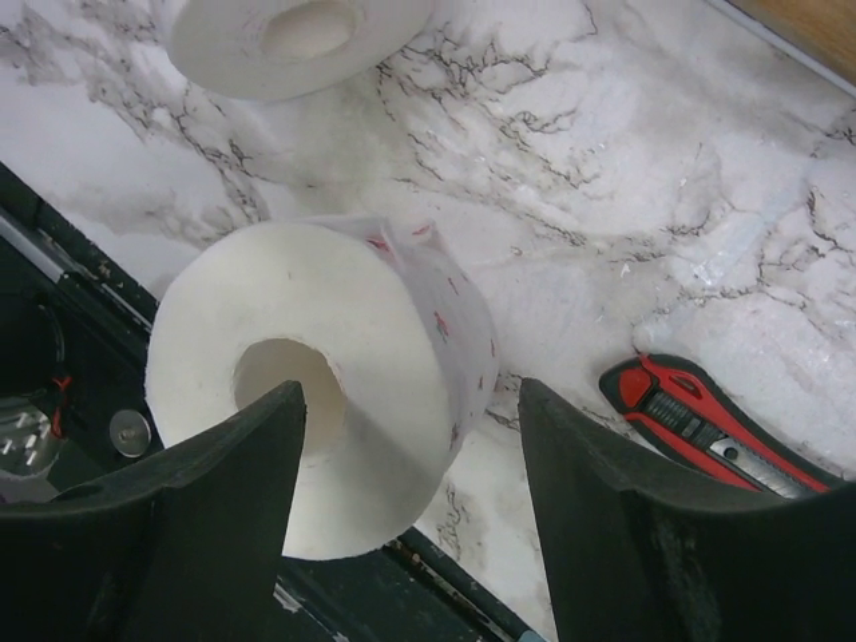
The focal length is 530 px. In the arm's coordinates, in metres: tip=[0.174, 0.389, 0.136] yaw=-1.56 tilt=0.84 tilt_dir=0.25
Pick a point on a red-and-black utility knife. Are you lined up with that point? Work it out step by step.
Red-and-black utility knife: pixel (709, 428)
Spot straight below the gripper: (416, 389)
Error right in the picture ≈ 0.104 m
Error up in the picture ≈ -0.032 m
Picture right, in the arm's axes = (cos(yaw), sin(yaw)) = (cos(-1.56), sin(-1.56)) = (0.011, -1.000)
Picture up, in the arm's axes = (-sin(yaw), cos(yaw)) = (1.000, 0.011)
Move = error right * picture right + error up * picture up = 0.104 * (0.011, -1.000) + (-0.032) * (1.000, 0.011) = (-0.031, -0.104) m
Goal = tip + move = (0.174, 0.389) + (-0.031, -0.104) = (0.143, 0.285) m
Distance to move = sqrt((-0.031)^2 + (-0.104)^2) = 0.109 m
Lined up (within 0.02 m)? 0.109 >= 0.02, so no
